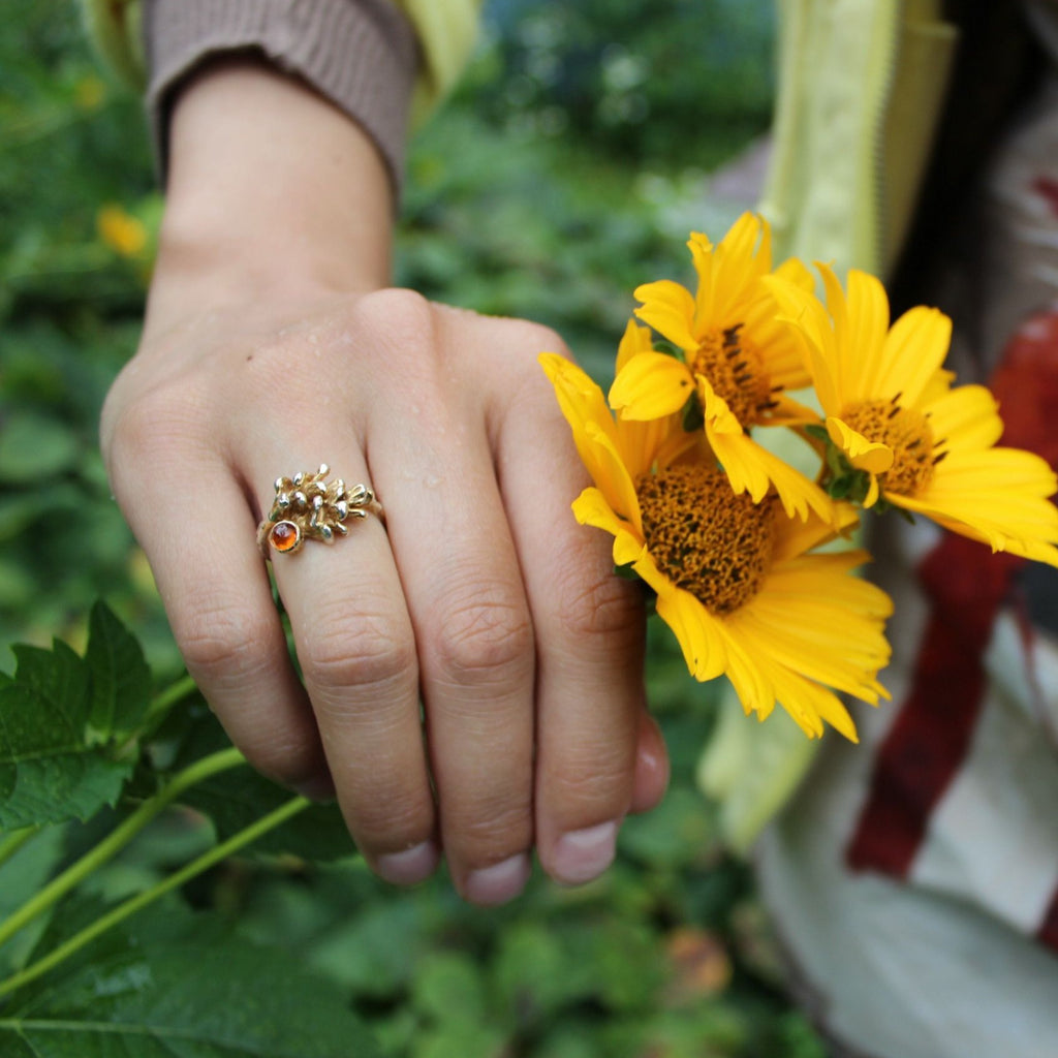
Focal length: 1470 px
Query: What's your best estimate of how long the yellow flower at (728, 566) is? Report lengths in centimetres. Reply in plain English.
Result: 7.9 cm end to end.
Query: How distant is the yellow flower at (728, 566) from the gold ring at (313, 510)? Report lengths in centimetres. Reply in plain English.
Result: approx 6.8 cm
